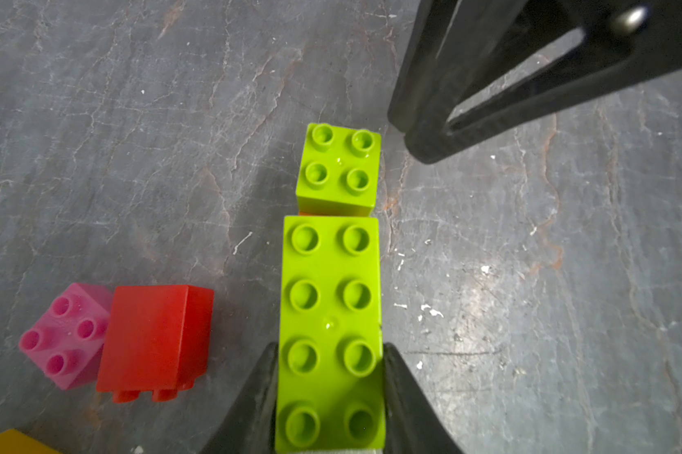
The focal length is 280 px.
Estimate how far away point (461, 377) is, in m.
0.143
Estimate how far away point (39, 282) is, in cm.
15.0
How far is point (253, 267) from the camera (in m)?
0.156
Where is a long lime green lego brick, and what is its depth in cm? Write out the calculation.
Position in the image: (329, 396)
Endpoints: (280, 334), (381, 335)
Size in pixels = sqrt((381 - 280)**2 + (335 - 334)**2) = 101 px
Real size ~ 3.1 cm
Distance from the camera = focal length * real size / size in pixels = 280 * 3.1 / 101 = 8.6 cm
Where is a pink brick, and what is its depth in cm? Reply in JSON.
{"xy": [62, 344], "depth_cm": 12.4}
